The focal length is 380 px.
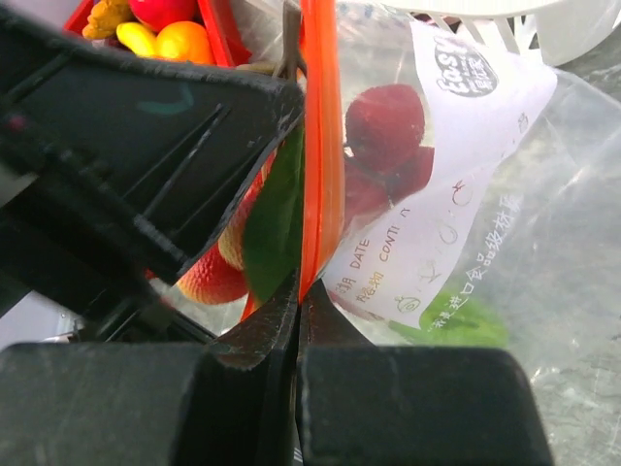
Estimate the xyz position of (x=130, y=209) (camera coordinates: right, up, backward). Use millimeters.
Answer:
(-53, 6, -106)

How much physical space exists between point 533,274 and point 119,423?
0.354 metres

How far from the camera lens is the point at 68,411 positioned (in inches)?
1.20

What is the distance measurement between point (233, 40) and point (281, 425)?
480 mm

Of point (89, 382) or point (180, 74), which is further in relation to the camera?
point (180, 74)

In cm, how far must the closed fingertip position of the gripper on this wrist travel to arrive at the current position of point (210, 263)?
7.2

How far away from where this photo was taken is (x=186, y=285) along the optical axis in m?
0.207

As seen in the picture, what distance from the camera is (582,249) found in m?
0.304

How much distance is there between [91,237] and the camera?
105 mm

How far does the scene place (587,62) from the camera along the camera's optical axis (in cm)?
30.5

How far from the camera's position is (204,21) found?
42.5cm

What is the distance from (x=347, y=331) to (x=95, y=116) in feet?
0.278

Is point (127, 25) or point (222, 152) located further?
point (127, 25)

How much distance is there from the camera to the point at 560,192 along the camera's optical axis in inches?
12.31

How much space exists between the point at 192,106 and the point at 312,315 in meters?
0.073

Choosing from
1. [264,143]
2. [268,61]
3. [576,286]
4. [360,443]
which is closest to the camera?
[360,443]

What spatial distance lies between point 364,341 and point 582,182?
1.019 feet

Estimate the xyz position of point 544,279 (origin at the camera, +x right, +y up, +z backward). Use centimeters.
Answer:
(19.0, -4.0, -31.7)

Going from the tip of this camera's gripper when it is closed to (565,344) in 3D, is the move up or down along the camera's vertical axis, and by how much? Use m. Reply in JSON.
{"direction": "down", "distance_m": 0.074}

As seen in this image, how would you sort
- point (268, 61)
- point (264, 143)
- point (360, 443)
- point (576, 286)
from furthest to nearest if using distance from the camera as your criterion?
point (268, 61)
point (576, 286)
point (264, 143)
point (360, 443)

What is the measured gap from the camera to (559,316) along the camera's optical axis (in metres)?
0.311

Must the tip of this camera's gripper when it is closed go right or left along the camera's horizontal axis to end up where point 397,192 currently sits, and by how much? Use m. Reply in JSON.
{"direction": "right", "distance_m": 0.041}

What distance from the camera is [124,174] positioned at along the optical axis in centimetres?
10.6

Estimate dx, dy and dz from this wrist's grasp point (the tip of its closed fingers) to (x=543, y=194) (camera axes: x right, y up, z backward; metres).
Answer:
(0.194, 0.049, -0.167)

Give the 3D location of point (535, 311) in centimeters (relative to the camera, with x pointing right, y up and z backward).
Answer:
(18.4, -6.8, -32.0)

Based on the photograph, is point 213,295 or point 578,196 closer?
point 213,295

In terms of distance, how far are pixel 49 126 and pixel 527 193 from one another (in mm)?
332
